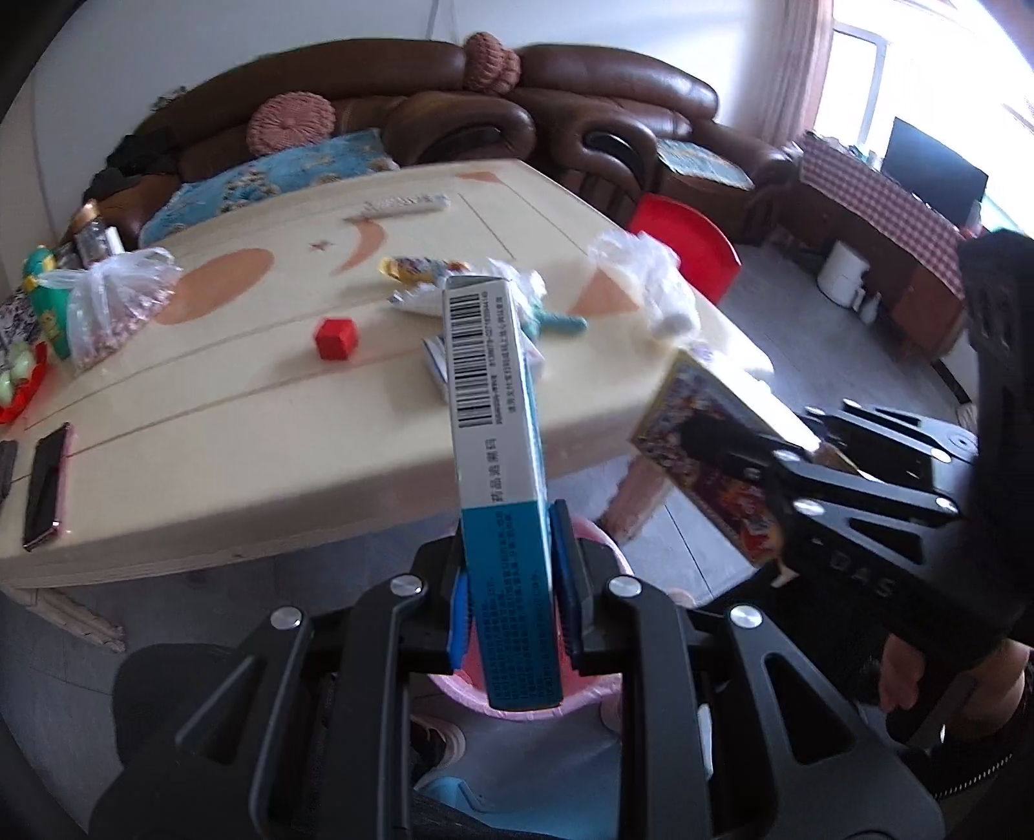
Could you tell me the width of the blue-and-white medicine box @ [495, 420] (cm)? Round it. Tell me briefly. Edge to edge, the blue-and-white medicine box @ [495, 420] spans 2cm.
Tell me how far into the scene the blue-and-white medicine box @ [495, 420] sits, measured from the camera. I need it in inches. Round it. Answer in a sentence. From the lens, the blue-and-white medicine box @ [495, 420] is about 4in away.
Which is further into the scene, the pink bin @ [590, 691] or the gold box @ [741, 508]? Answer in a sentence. Measured from the camera, the farther of the pink bin @ [590, 691] and the gold box @ [741, 508] is the pink bin.
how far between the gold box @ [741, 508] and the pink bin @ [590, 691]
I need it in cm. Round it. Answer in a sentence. The direct distance between the gold box @ [741, 508] and the pink bin @ [590, 691] works out to 31cm.
